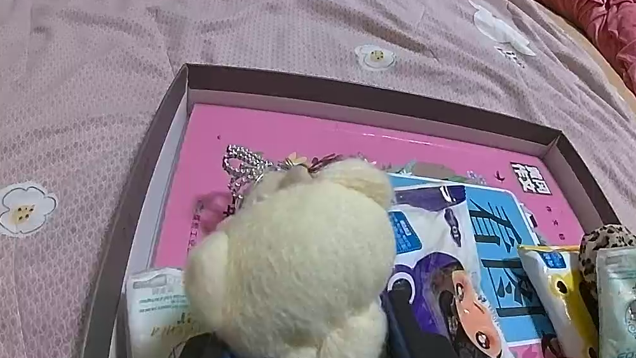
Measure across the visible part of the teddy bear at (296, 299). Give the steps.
Actual size ≈ 4.8 cm
Edge pixels: (208, 331), (393, 266)
Size in pixels = √((393 - 208)² + (331 - 266)²) = 196 px
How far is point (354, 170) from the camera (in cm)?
11.0
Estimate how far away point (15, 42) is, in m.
0.229
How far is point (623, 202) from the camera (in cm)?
29.2
